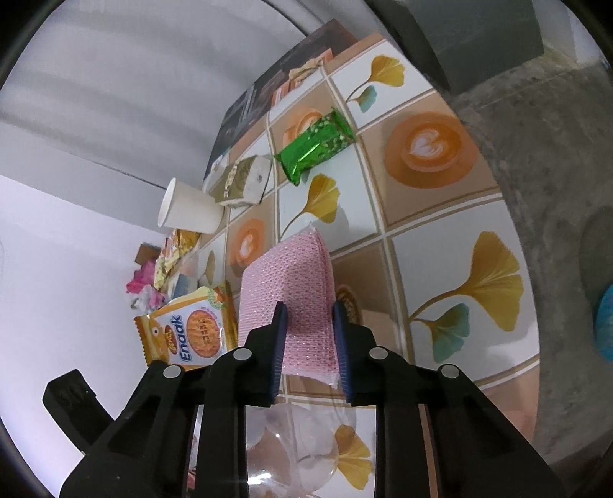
[INFO] camera-to-point at x=161, y=284 distance (millimetres): 469
[INFO] lens-to-orange snack packet at pixel x=195, y=333 distance (millimetres): 185
[INFO] the point at x=413, y=290 observed depth (millimetres): 110
[INFO] Euclidean the point at x=161, y=284–the orange snack packet at pixel x=195, y=333 (millimetres): 380
[INFO] the point at x=447, y=172 distance to camera (millimetres): 113
[INFO] closer: the point at x=148, y=87 or the point at x=164, y=298: point at x=164, y=298
[INFO] distance the point at x=180, y=158 to the point at x=492, y=120 (millimetres): 1333
